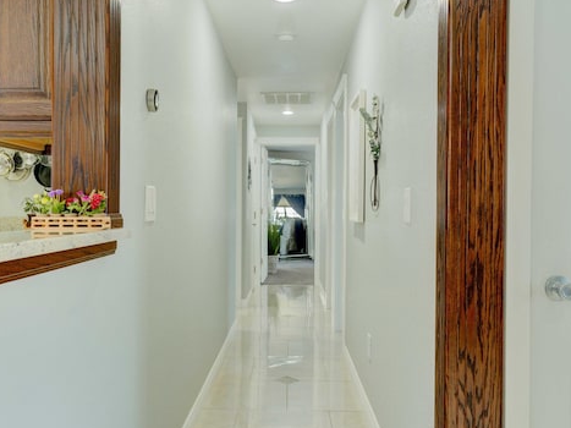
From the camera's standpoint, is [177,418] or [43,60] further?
[177,418]

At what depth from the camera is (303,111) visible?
5.98 m

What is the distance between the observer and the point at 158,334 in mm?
1848

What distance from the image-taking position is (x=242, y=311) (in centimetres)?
517

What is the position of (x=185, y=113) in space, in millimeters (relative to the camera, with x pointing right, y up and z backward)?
(-482, 485, -2326)

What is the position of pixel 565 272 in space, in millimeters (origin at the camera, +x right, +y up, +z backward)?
(730, -152, -1270)

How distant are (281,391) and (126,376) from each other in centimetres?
160

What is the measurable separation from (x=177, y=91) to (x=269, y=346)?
2383 millimetres

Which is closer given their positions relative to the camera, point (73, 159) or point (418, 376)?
point (73, 159)

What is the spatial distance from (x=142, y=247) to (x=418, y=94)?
3.52ft

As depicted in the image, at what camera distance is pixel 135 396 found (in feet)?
5.15

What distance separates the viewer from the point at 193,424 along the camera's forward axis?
2414 millimetres

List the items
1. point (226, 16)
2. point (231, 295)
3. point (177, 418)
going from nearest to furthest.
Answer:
point (177, 418)
point (226, 16)
point (231, 295)

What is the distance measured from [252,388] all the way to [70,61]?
2.25 metres

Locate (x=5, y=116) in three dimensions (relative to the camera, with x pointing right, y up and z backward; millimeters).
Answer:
(-827, 287, -1425)

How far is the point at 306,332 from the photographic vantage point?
4408 millimetres

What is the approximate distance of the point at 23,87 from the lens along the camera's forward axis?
1.41 m

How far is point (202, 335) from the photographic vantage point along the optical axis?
2.81 m

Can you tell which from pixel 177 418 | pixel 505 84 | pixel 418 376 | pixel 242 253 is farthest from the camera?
pixel 242 253

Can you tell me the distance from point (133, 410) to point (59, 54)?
110 centimetres

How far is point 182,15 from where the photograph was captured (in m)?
2.27

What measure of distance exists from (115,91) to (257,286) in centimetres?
537

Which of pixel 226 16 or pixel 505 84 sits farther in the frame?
pixel 226 16
